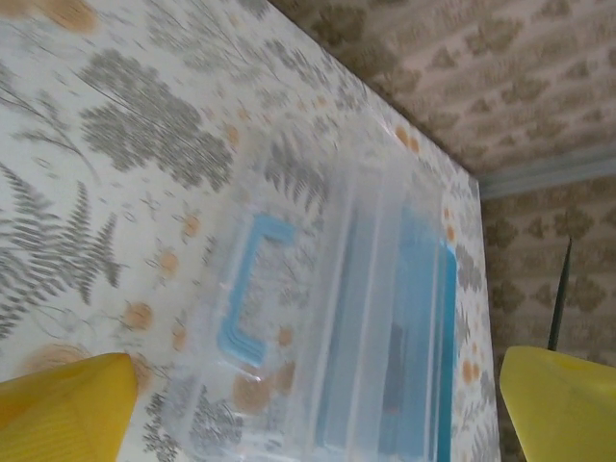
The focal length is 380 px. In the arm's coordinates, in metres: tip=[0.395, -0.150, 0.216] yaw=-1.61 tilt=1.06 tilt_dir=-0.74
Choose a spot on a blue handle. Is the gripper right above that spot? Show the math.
Blue handle: at (241, 346)
Where the gripper would land: (69, 353)
Error right in the image ~ 0.127 m
Error up in the image ~ 0.002 m
Image right, in the arm's axes = (cos(yaw), sin(yaw)) = (cos(-1.61), sin(-1.61)) = (-0.039, -0.999)
Image up, in the arm's axes = (-sin(yaw), cos(yaw)) = (0.999, -0.039)
Move = error right * image right + error up * image up = 0.127 * (-0.039, -0.999) + 0.002 * (0.999, -0.039) = (-0.003, -0.127) m
Goal = tip + move = (0.395, -0.150) + (-0.003, -0.127) = (0.392, -0.277) m
Length of the move = sqrt((-0.003)**2 + (-0.127)**2) = 0.127 m
Lined up (within 0.02 m)? 0.127 >= 0.02, so no
